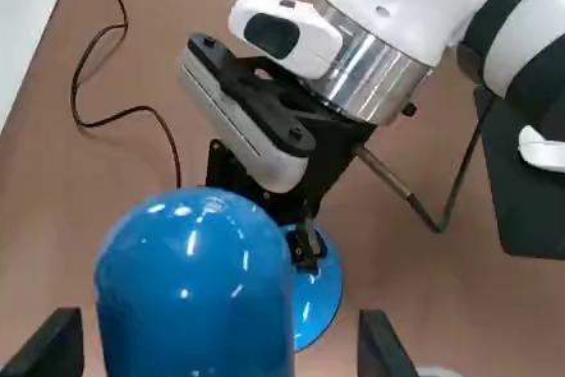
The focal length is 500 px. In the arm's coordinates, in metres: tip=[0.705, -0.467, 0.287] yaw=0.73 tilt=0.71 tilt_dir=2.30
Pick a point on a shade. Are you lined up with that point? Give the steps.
Shade: pixel (196, 303)
Where the gripper would land if lowered vertically: (222, 318)
Offset right in the image ≈ -0.004 m
Offset up in the image ≈ -0.006 m (as if seen from straight overhead; perspective puts the point's pixel above the landing spot)
Image right, in the arm's axes = (cos(yaw), sin(yaw)) = (cos(0.73), sin(0.73)) = (0.745, 0.667)
Image up, in the arm's axes = (-sin(yaw), cos(yaw)) = (-0.667, 0.745)
Move = offset right × image right + offset up × image up = -0.004 × (0.745, 0.667) + (-0.006) × (-0.667, 0.745) = (0.001, -0.007) m
New position = tip + move = (0.705, -0.467) + (0.001, -0.007) = (0.706, -0.474) m
Length of the move = √(0.001² + (-0.007)²) = 0.007 m
Lined up (within 0.02 m)? 0.007 < 0.02, so yes
